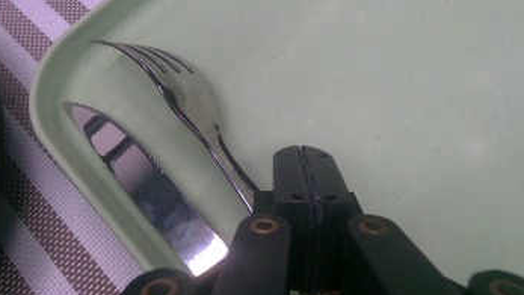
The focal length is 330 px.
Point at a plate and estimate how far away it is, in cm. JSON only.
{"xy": [408, 71], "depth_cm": 12.6}
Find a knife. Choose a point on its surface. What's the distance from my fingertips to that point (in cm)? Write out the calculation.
Where the fingertips would meet: at (294, 177), depth ≈ 11.4 cm
Knife: at (175, 220), depth ≈ 11.6 cm
Forward = object depth − fingertip depth = 11.6 − 11.4 = 0.2 cm
Right of the fingertips ≈ -4.1 cm
Down from the fingertips ≈ 1.5 cm
Total distance = √(forward² + right² + down²) = √(0.2² + (-4.1)² + 1.5²) = 4.4 cm
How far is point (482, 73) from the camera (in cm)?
12.3
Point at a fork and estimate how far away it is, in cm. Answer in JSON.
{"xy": [181, 83], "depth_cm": 11.9}
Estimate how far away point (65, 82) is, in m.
0.135
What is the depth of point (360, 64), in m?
0.129
